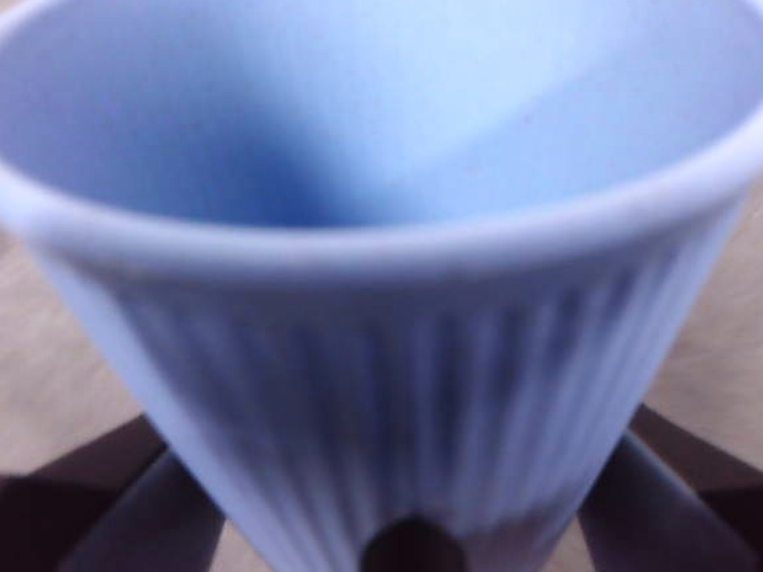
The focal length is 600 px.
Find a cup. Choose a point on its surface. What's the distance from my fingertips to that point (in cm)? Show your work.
Where the fingertips would meet: pixel (402, 366), depth: about 13.4 cm
Cup: pixel (406, 267), depth: about 4.8 cm
Ahead = object depth - fingertip depth = 4.8 - 13.4 = -8.6 cm
Right of the fingertips: about 0.0 cm
Down from the fingertips: about -2.5 cm
Total distance = sqrt(ahead^2 + right^2 + down^2) = sqrt((-8.6)^2 + 0.0^2 + (-2.5)^2) = 9.0 cm
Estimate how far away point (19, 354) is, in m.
0.235
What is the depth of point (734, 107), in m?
0.071
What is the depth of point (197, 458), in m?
0.070
